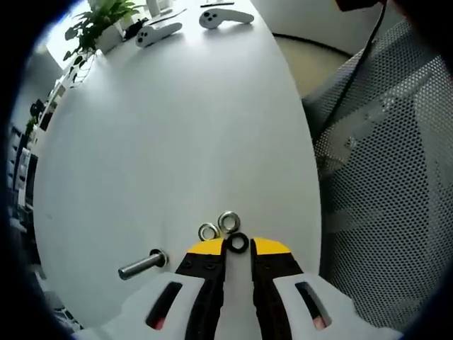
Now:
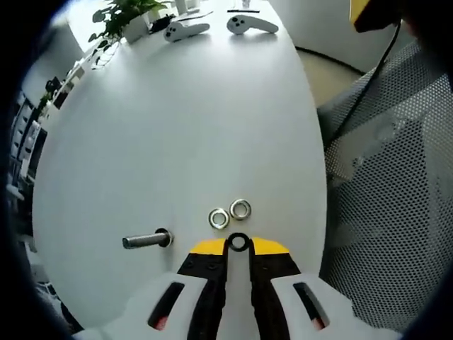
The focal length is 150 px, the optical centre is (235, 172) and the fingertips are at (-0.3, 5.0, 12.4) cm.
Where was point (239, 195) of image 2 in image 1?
[228, 207]
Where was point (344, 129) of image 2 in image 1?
[333, 119]
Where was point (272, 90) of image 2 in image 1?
[251, 85]
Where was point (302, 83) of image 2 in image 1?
[284, 73]
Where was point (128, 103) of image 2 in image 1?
[109, 117]
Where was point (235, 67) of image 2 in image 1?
[212, 65]
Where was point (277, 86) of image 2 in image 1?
[257, 80]
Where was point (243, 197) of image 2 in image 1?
[232, 208]
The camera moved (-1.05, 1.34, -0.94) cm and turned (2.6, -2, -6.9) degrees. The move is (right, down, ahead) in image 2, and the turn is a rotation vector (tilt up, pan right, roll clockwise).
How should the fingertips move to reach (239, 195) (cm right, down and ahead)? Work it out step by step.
Match in image 1: (228, 207)
Lens distortion: small
Without the rotation = (228, 207) rotated by (-2.6, 2, 6.9) degrees = (229, 213)
Disparity in y = 213 - 195 = 18 px
Pixels from centre = 213 - 172 = 41 px
Depth = (focal length * move down - pixels from centre * move ahead) / disparity = (150 * 1.34 - 41 * (-0.94)) / 18 = (201 - (-38.54)) / 18 = 239.54 / 18 = 13.3 cm
Right of the camera = (x - centre x) * depth / focal length = (239 - 235) * 13.3 / 150 = 0.4 cm
Down from the camera = (y - centre y) * depth / focal length = (195 - 172) * 13.3 / 150 = 2.0 cm
Offset = (right, down, depth) - fingertips = (0.4, 2.0, 13.3) - (-0.3, 5.0, 12.4) = (0.7, -3.0, 0.9) cm
Would closing now pinch that exact spot? no
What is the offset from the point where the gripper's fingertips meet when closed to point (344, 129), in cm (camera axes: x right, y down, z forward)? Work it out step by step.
Match in image 1: (333, 119)
Lens distortion: too large to triangulate
Estimated depth ~ 13.8 cm
Right of the camera ~ 12.9 cm
Down from the camera ~ -5.1 cm
Offset = (right, down, depth) - fingertips = (12.9, -5.1, 13.8) - (-0.3, 5.0, 12.4) = (13.2, -10.1, 1.4) cm
Would closing now pinch that exact spot? no
